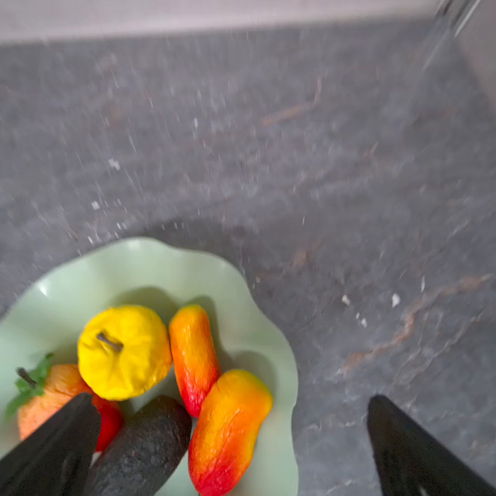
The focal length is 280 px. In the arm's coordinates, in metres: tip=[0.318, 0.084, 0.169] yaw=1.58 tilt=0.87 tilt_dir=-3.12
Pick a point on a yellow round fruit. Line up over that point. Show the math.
Yellow round fruit: at (124, 342)
Going straight down, the gripper lands at: (243, 392)
Offset right in the picture ≈ -0.086 m
Offset up in the picture ≈ 0.030 m
Picture right, in the arm's axes = (cos(yaw), sin(yaw)) = (cos(1.58), sin(1.58)) = (-0.009, 1.000)
Picture up, in the arm's axes = (-sin(yaw), cos(yaw)) = (-1.000, -0.009)
Move = offset right × picture right + offset up × picture up = -0.086 × (-0.009, 1.000) + 0.030 × (-1.000, -0.009) = (-0.029, -0.086) m
Target = tip + move = (0.318, 0.084) + (-0.029, -0.086) = (0.289, -0.002) m
Length of the move = √((-0.029)² + (-0.086)²) = 0.091 m
Lined up before moving (within 0.02 m)? 0.091 ≥ 0.02, so no
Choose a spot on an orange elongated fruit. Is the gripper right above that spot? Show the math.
Orange elongated fruit: at (237, 405)
Going straight down, the gripper lands at: (243, 392)
Offset right in the picture ≈ -0.003 m
Offset up in the picture ≈ -0.007 m
Picture right, in the arm's axes = (cos(yaw), sin(yaw)) = (cos(1.58), sin(1.58)) = (-0.009, 1.000)
Picture up, in the arm's axes = (-sin(yaw), cos(yaw)) = (-1.000, -0.009)
Move = offset right × picture right + offset up × picture up = -0.003 × (-0.009, 1.000) + (-0.007) × (-1.000, -0.009) = (0.007, -0.003) m
Target = tip + move = (0.318, 0.084) + (0.007, -0.003) = (0.325, 0.081) m
Length of the move = √(0.007² + (-0.003)²) = 0.008 m
Lined up (within 0.02 m)? 0.008 < 0.02, so yes
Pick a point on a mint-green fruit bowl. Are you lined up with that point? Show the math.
Mint-green fruit bowl: at (138, 271)
Going straight down, the gripper lands at: (243, 392)
Offset right in the picture ≈ -0.087 m
Offset up in the picture ≈ 0.083 m
Picture right, in the arm's axes = (cos(yaw), sin(yaw)) = (cos(1.58), sin(1.58)) = (-0.009, 1.000)
Picture up, in the arm's axes = (-sin(yaw), cos(yaw)) = (-1.000, -0.009)
Move = offset right × picture right + offset up × picture up = -0.087 × (-0.009, 1.000) + 0.083 × (-1.000, -0.009) = (-0.082, -0.088) m
Target = tip + move = (0.318, 0.084) + (-0.082, -0.088) = (0.236, -0.004) m
Length of the move = √((-0.082)² + (-0.088)²) = 0.120 m
Lined up (within 0.02 m)? 0.120 ≥ 0.02, so no
